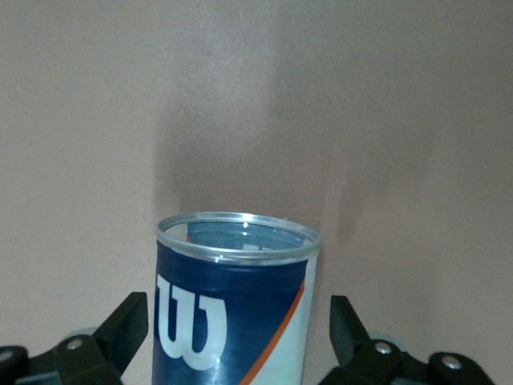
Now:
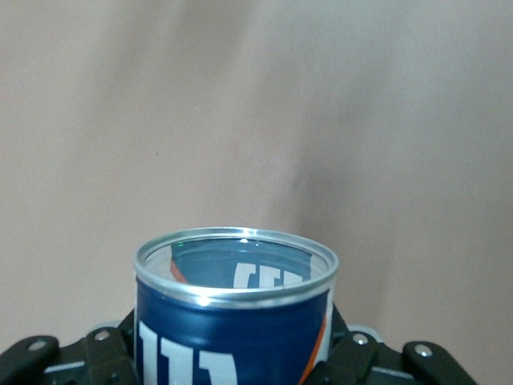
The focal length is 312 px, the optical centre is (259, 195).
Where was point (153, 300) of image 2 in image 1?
on the gripper
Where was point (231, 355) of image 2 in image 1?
moved
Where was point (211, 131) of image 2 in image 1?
out of view
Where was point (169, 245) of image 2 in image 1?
moved
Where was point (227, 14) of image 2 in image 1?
out of view
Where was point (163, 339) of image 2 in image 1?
moved
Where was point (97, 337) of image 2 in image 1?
on the gripper
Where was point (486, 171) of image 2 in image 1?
out of view
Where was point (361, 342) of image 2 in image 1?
on the gripper
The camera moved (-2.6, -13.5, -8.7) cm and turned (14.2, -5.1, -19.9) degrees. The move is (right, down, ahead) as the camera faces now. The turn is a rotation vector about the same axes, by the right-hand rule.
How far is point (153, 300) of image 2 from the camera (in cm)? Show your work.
Match in image 1: it moves with the camera, so can't triangulate
Depth: about 9.6 cm
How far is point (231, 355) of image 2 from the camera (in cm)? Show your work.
Match in image 1: it moved, so can't triangulate
Depth: about 9.0 cm
